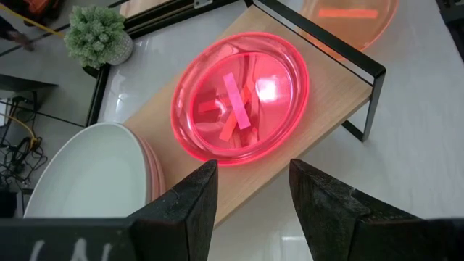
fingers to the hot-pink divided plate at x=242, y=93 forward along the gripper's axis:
16.6 centimeters
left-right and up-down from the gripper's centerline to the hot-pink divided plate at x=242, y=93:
0.1 centimeters to the left, then 0.7 centimeters up
